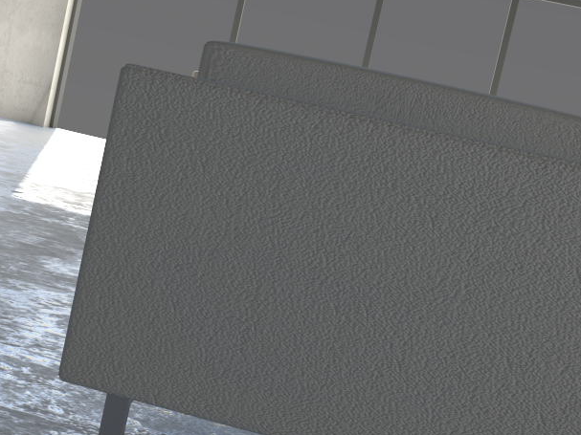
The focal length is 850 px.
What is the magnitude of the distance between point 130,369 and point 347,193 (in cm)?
37

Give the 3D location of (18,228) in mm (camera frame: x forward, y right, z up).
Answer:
(2750, -884, -37)

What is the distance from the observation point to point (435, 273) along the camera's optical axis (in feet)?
3.54

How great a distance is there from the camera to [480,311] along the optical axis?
3.53 feet

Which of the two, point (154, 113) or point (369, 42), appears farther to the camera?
point (369, 42)

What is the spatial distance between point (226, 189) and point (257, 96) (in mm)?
128

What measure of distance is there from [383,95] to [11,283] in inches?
52.3

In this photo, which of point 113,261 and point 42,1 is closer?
point 113,261

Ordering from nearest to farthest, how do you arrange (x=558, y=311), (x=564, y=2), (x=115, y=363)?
(x=558, y=311) → (x=115, y=363) → (x=564, y=2)

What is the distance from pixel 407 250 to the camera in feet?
3.54

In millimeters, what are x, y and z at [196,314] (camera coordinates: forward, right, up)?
(1118, -123, -126)

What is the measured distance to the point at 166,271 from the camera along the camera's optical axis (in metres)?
1.12

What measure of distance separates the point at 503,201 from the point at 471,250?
7cm

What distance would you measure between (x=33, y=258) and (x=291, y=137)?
154cm

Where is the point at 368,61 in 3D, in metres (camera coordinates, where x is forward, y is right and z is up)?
(6.31, 0.58, 1.17)

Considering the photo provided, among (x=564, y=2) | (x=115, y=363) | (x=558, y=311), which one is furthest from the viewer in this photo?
(x=564, y=2)

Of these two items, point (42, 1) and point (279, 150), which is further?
point (42, 1)

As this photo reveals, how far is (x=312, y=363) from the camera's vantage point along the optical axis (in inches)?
43.6

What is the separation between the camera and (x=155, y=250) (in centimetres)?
112

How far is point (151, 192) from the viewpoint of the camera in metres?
1.11

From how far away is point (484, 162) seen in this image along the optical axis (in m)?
1.06

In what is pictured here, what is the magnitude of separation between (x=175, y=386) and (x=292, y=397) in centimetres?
16

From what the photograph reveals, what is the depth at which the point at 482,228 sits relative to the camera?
1065mm
